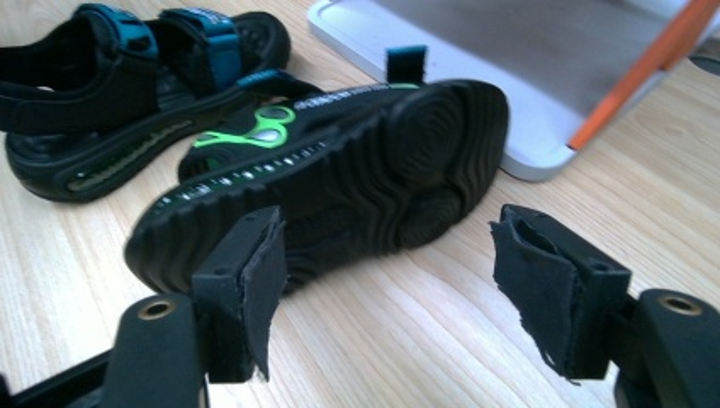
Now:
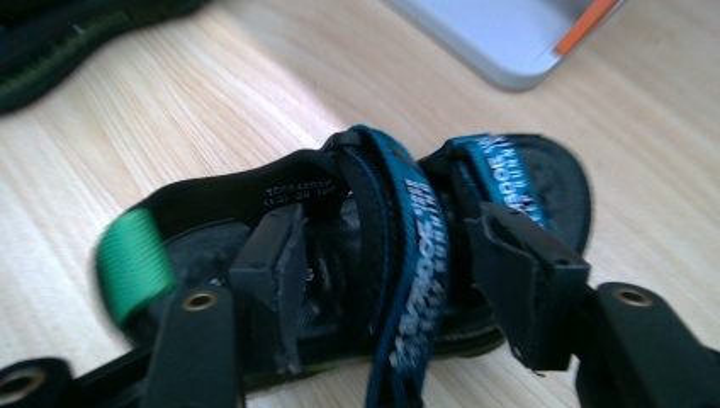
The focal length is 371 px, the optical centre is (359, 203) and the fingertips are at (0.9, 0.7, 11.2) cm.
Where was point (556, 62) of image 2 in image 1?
[571, 155]
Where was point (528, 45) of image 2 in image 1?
[541, 141]
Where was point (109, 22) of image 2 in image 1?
[176, 127]
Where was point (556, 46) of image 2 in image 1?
[567, 142]
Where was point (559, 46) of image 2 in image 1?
[570, 143]
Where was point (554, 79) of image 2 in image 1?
[571, 170]
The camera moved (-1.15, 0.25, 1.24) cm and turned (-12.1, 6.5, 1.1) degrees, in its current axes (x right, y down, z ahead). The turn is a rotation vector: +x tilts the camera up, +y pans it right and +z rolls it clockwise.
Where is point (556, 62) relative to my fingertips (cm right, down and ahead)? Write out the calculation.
Same point in image 1: (571, 155)
Lens distortion: small
Without the rotation = (571, 155) rotated by (12.1, -6.5, -1.1) degrees = (526, 73)
Parallax in x = 526 - 556 = -30 px
Pixels from centre = 526 - 359 = 167 px
Depth = (focal length × move right - pixels from centre × move ahead) / parallax = (371 × (-1.15) - 167 × 1.24) / (-30) = (-426.65 - 207.08) / (-30) = -633.73 / (-30) = 21.1 cm
Right of the camera = (x - centre x) × depth / focal length = (556 - 359) × 21.1 / 371 = 11.2 cm
Down from the camera = (y - centre y) × depth / focal length = (62 - 203) × 21.1 / 371 = -8.0 cm
From the fingertips = (right, down, depth) - fingertips = (11.2, -8.0, 21.1) - (0.9, 0.7, 11.2) = (10.3, -8.7, 9.9) cm
If I closed now, would that point be between the fingertips? no
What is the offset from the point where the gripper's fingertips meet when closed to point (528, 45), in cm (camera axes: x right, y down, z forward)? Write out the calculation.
Same point in image 1: (541, 141)
Lens distortion: small
Without the rotation = (541, 141) rotated by (12.1, -6.5, -1.1) degrees = (498, 58)
Parallax in x = 498 - 528 = -30 px
Pixels from centre = 498 - 359 = 139 px
Depth = (focal length × move right - pixels from centre × move ahead) / parallax = (371 × (-1.15) - 139 × 1.24) / (-30) = (-426.65 - 172.36) / (-30) = -599.01 / (-30) = 20.0 cm
Right of the camera = (x - centre x) × depth / focal length = (528 - 359) × 20.0 / 371 = 9.1 cm
Down from the camera = (y - centre y) × depth / focal length = (45 - 203) × 20.0 / 371 = -8.5 cm
From the fingertips = (right, down, depth) - fingertips = (9.1, -8.5, 20.0) - (0.9, 0.7, 11.2) = (8.2, -9.2, 8.8) cm
If I closed now, would that point be between the fingertips? no
